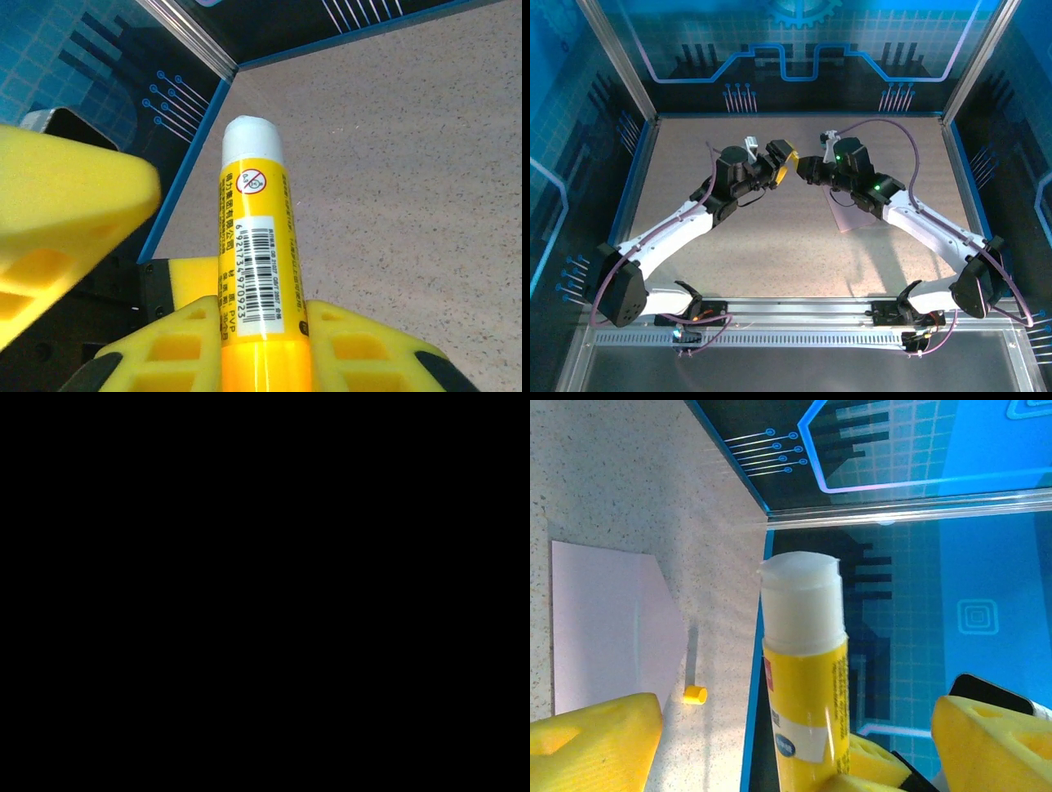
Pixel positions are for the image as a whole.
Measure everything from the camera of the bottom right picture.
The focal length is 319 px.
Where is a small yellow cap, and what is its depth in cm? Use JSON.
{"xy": [695, 695], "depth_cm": 47.0}
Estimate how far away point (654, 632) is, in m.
0.414
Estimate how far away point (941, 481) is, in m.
0.682
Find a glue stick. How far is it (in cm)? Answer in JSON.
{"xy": [803, 679], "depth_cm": 8.5}
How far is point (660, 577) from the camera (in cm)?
42.6
